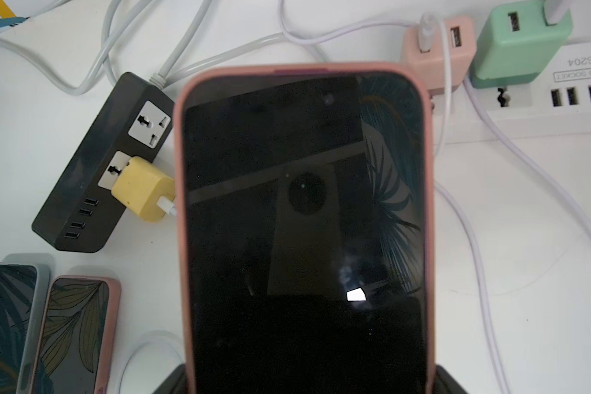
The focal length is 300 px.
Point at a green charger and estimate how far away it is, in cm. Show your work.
Position in the image: (514, 50)
Opposite edges: (513, 2), (527, 83)
Size in pixels = √((527 − 513)² + (83 − 2)²) = 82 px
True size ≈ 5.0 cm
Distance = focal length × true size / size in pixels = 300 × 5.0 / 82 = 18.3 cm
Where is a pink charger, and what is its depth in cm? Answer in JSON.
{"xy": [459, 59], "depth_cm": 17.7}
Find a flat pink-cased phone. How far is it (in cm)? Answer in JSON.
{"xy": [69, 372], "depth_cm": 26.4}
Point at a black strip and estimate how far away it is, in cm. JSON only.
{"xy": [60, 220], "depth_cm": 25.0}
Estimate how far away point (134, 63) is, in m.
0.331
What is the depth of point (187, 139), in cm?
8.0
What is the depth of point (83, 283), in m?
0.277
